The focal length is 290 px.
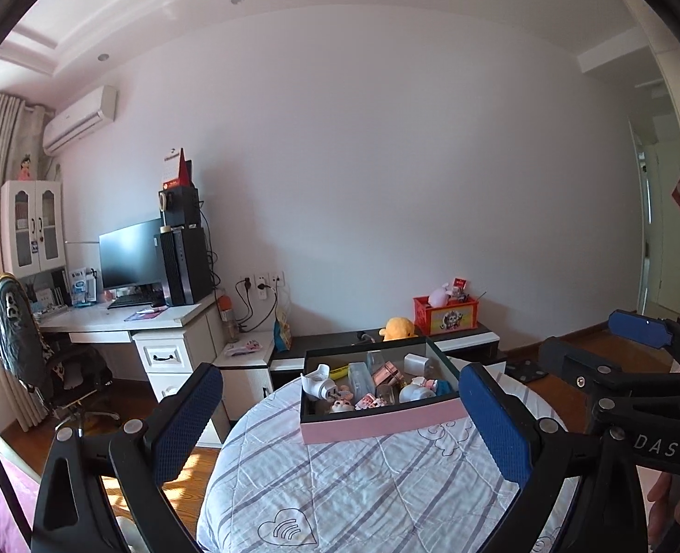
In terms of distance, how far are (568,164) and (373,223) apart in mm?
1678

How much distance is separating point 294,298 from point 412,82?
1.501 meters

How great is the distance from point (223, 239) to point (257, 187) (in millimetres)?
346

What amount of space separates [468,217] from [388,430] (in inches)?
58.74

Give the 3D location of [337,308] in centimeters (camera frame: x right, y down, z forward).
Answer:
(-1.6, 17.9, 161.4)

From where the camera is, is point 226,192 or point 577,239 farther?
point 577,239

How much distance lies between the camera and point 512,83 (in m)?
1.430

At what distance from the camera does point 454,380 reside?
0.467 meters

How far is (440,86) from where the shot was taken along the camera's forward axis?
1.433 m

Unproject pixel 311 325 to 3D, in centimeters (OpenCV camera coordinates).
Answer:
(-16.3, 28.1, 162.3)

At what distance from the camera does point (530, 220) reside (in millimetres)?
1594

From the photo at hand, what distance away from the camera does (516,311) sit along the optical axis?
1691 millimetres

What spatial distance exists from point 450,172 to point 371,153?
19.12 inches

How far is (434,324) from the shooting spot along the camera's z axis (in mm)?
1438

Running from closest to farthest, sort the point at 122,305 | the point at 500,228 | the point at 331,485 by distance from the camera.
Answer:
the point at 331,485 < the point at 122,305 < the point at 500,228

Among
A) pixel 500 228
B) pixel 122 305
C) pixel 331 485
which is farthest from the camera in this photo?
pixel 500 228

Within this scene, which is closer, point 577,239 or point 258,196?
point 258,196

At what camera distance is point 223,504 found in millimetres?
259

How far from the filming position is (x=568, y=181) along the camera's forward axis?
1561 mm

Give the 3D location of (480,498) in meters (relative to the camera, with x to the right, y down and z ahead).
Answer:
(0.172, 0.268, 0.236)

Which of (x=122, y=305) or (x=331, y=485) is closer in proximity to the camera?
(x=331, y=485)

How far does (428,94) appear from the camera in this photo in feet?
4.728
